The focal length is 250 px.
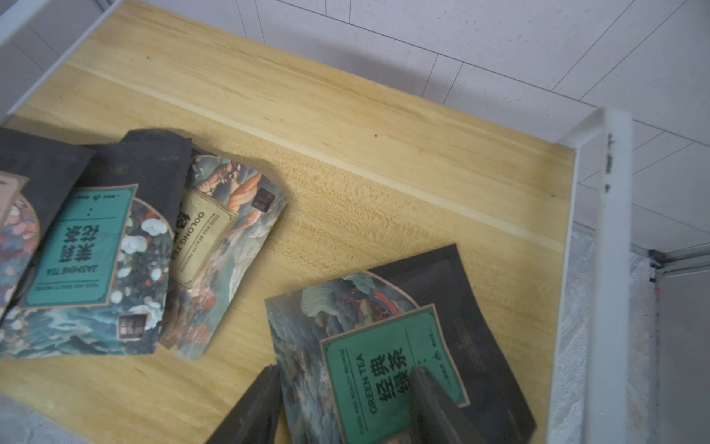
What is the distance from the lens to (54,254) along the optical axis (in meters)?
0.103

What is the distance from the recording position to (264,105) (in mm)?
139

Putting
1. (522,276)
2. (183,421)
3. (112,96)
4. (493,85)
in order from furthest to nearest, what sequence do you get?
(493,85) → (112,96) → (522,276) → (183,421)

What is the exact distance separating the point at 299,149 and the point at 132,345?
0.105m

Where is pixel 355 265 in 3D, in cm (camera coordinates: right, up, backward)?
(0.5, -1.3, -11.3)

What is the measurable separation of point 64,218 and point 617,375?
0.712 feet

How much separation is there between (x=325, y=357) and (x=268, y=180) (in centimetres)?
7.7

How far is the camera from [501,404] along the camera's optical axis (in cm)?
9.7

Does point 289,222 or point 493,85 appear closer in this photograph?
point 289,222

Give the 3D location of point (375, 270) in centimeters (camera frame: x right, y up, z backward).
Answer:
(1.4, -1.5, -11.0)

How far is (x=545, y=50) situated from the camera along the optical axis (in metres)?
0.299

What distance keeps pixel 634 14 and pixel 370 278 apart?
1.256 ft

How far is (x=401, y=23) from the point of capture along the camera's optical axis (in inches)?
13.21

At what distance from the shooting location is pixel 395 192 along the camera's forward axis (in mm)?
125

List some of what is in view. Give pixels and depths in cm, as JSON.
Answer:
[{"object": "green-label tea bag", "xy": [384, 346], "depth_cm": 9.6}]

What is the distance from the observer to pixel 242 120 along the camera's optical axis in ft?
0.446

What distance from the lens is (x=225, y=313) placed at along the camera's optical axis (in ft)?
0.345

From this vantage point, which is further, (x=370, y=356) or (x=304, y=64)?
(x=304, y=64)
